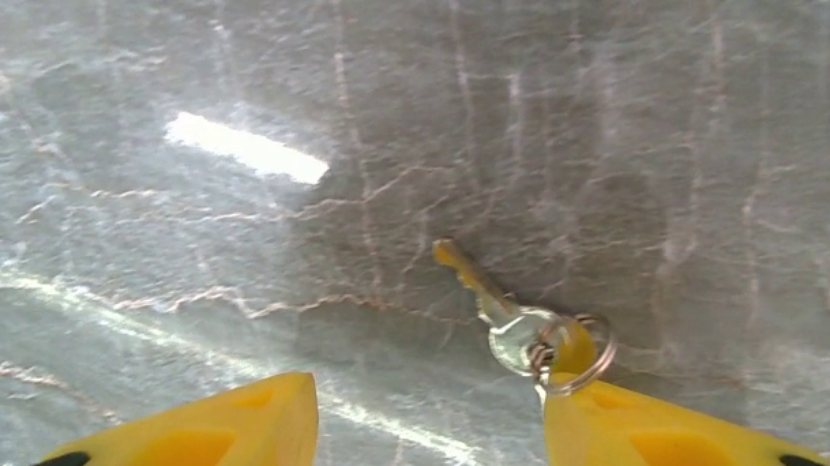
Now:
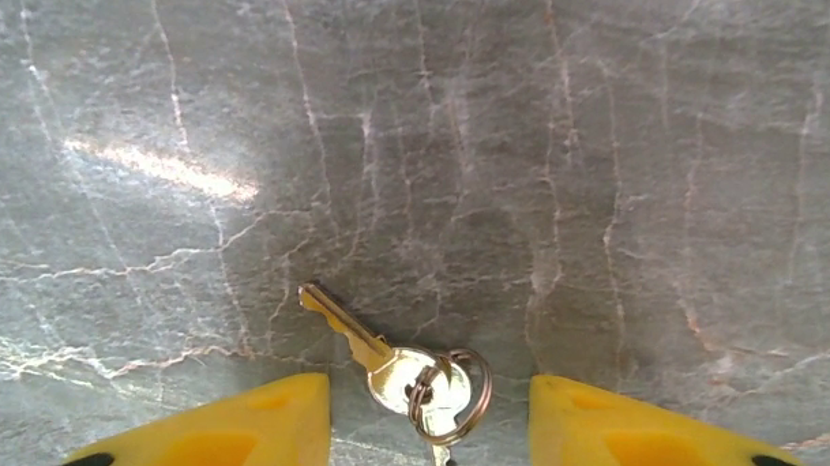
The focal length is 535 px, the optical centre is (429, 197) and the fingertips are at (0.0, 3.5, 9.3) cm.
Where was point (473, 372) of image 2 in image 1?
[596, 338]
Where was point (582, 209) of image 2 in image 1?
[723, 177]
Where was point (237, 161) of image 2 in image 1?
[390, 117]
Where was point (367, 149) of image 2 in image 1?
[513, 109]
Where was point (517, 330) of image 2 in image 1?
[644, 298]
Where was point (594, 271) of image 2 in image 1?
[731, 242]
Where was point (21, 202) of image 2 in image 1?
[194, 149]
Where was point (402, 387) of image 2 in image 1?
[524, 348]
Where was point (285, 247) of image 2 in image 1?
[425, 202]
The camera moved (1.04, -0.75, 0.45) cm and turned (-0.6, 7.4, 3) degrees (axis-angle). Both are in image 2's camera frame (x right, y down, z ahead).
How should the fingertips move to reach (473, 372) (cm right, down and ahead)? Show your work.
Match in image 1: (596, 338)
Lens distortion: small
With the camera's turn undone = (596, 338) rotated by (0.6, -7.4, -3) degrees = (529, 321)
Parallax in x = 529 - 473 = 56 px
Pixels from centre = 529 - 429 = 100 px
Depth = (focal length * move right - pixels from centre * move ahead) / parallax = (535 * 1.04 - 100 * 0.45) / 56 = (556.4 - 45) / 56 = 511.4 / 56 = 9.1 cm
Right of the camera = (x - centre x) * depth / focal length = (473 - 429) * 9.1 / 535 = 0.7 cm
Down from the camera = (y - centre y) * depth / focal length = (372 - 197) * 9.1 / 535 = 3.0 cm
Offset = (right, down, depth) - fingertips = (0.7, 3.0, 9.1) - (0.0, 3.5, 9.3) = (0.7, -0.5, -0.2) cm
If I closed now, would that point be between the fingertips? yes
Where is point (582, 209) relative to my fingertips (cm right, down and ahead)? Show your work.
Match in image 1: (723, 177)
Lens distortion: small
With the camera's turn undone = (723, 177) rotated by (0.6, -7.4, -3) degrees = (637, 160)
Parallax in x = 637 - 582 = 55 px
Pixels from centre = 637 - 429 = 208 px
Depth = (focal length * move right - pixels from centre * move ahead) / parallax = (535 * 1.04 - 208 * 0.45) / 55 = (556.4 - 93.6) / 55 = 462.8 / 55 = 8.4 cm
Right of the camera = (x - centre x) * depth / focal length = (582 - 429) * 8.4 / 535 = 2.4 cm
Down from the camera = (y - centre y) * depth / focal length = (209 - 197) * 8.4 / 535 = 0.2 cm
Offset = (right, down, depth) - fingertips = (2.4, 0.2, 8.4) - (0.0, 3.5, 9.3) = (2.4, -3.3, -0.9) cm
If I closed now, would that point be between the fingertips? no
